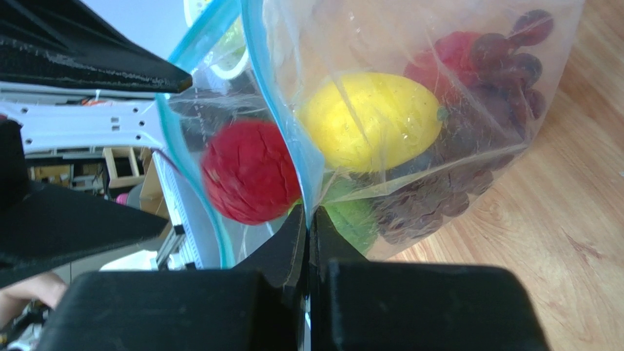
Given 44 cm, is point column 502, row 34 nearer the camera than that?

Yes

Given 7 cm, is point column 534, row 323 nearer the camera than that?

Yes

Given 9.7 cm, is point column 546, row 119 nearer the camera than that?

No

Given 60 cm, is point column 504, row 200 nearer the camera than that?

Yes

